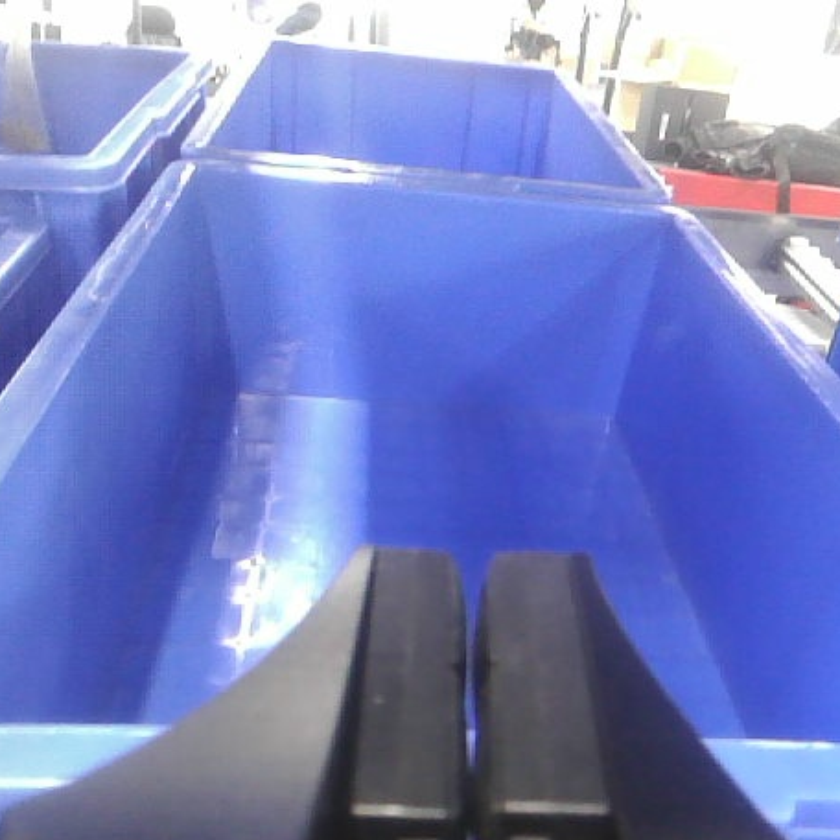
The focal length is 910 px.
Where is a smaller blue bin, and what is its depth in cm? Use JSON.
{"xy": [513, 128], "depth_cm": 100.4}
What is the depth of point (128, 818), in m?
0.060
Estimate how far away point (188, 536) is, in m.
0.517
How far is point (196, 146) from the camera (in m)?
0.609
